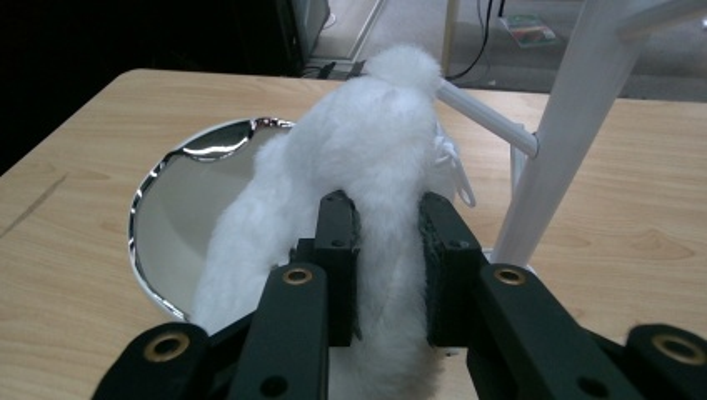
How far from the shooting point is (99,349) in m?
0.252

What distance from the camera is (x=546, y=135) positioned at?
0.138m

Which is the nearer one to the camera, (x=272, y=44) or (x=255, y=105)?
(x=255, y=105)

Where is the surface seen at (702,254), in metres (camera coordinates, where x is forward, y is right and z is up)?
(0.256, 0.248, -0.039)

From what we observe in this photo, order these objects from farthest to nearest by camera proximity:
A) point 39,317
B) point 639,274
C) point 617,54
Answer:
point 39,317
point 639,274
point 617,54

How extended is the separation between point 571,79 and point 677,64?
6.265 ft

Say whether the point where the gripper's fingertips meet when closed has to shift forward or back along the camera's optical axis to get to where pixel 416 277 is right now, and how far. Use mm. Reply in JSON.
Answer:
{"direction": "back", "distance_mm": 34}

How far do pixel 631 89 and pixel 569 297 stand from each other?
5.106 feet

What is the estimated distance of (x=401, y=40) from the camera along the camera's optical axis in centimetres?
171.9

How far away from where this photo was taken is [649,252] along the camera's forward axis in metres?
0.260

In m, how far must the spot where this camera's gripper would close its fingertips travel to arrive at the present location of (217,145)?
0.128

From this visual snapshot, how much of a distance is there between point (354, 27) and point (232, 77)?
1557 millimetres

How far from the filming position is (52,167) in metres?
0.386

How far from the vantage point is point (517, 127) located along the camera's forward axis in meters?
0.140

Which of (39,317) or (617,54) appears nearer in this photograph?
(617,54)

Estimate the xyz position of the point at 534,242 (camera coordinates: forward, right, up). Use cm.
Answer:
(18.1, 9.1, -2.2)

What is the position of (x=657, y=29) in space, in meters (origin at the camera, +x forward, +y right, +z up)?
(0.092, 0.078, 0.044)

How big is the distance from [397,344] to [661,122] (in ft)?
1.327

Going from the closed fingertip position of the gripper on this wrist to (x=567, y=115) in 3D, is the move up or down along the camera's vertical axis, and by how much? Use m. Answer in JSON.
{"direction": "up", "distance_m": 0.036}

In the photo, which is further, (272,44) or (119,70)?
(272,44)

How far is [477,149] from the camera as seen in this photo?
34.3 centimetres

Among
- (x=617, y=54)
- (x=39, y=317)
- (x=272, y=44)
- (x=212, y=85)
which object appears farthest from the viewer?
(x=272, y=44)

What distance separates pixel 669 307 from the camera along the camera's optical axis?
23.5 centimetres

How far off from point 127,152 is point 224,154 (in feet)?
0.849

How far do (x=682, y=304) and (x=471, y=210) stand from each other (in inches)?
5.76

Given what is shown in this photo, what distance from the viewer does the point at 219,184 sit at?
24.4 cm

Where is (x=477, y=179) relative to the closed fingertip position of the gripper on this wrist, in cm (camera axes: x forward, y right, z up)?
(20.7, 10.1, 2.5)
